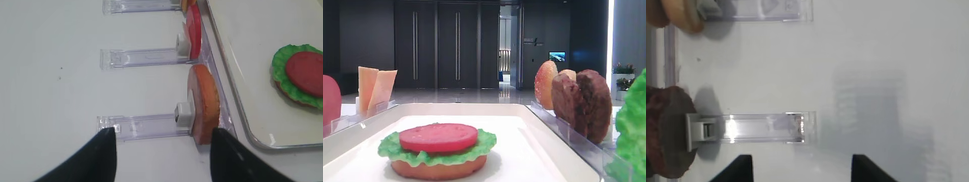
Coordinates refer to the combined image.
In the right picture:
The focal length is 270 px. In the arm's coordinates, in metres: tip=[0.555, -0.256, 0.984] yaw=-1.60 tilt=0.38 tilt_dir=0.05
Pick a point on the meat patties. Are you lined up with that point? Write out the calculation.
Meat patties: pixel (659, 137)
Where the gripper would land: (805, 137)
Error right in the picture ≈ -0.124 m
Error up in the picture ≈ 0.006 m
Picture right, in the arm's axes = (cos(yaw), sin(yaw)) = (cos(-1.60), sin(-1.60)) = (-0.029, -1.000)
Picture up, in the arm's axes = (-sin(yaw), cos(yaw)) = (1.000, -0.029)
Move = error right × picture right + error up × picture up = -0.124 × (-0.029, -1.000) + 0.006 × (1.000, -0.029) = (0.010, 0.124) m
New position = tip + move = (0.555, -0.256) + (0.010, 0.124) = (0.565, -0.132) m
Length of the move = √(0.010² + 0.124²) = 0.124 m
Lined up (within 0.02 m)? 0.124 ≥ 0.02, so no
